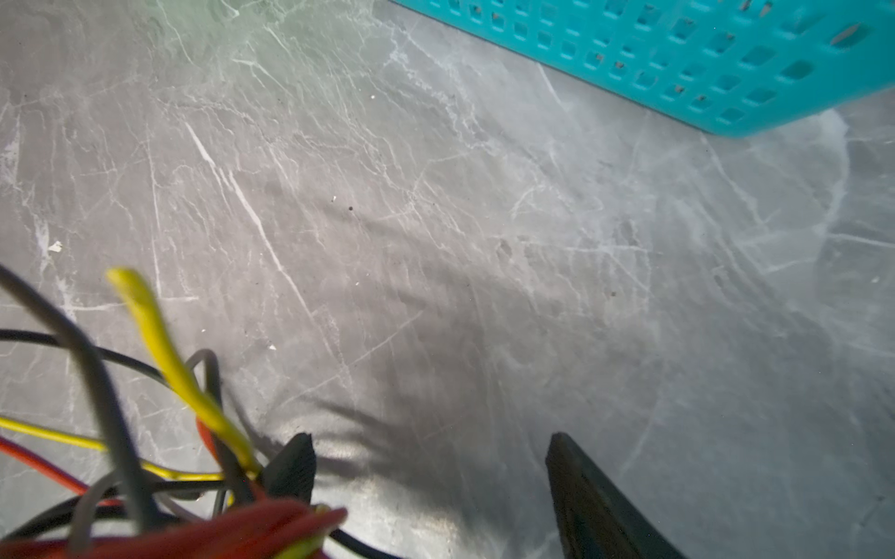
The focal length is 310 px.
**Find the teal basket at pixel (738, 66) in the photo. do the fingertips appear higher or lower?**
In the photo, the fingertips appear lower than the teal basket at pixel (738, 66).

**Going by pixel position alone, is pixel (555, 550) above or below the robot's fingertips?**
Pixel (555, 550) appears below the robot's fingertips in the image.

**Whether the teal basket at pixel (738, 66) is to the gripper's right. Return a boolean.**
True

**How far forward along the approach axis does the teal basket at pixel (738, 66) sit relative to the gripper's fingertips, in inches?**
About 2.1 in, forward only.

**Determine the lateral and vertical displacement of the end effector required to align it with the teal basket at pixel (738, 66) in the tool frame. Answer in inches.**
It's 3.7 in to the right and 3.9 in up.

